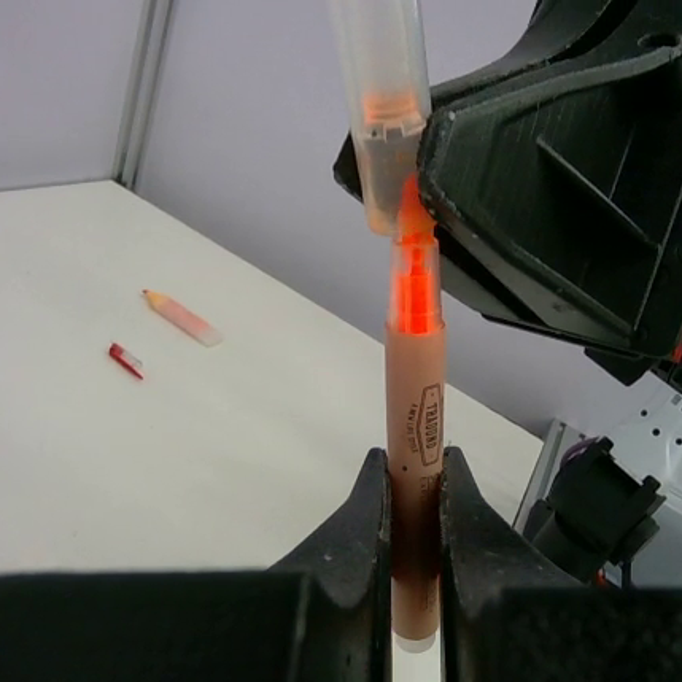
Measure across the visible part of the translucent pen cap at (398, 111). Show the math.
Physical span ≈ 1.3 cm
Edge pixels: (350, 119), (430, 106)
Apparent span = sqrt((430 - 350)^2 + (119 - 106)^2) = 81 px
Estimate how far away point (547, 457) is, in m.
0.773
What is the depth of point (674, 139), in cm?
14.9
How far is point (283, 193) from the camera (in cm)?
86.6
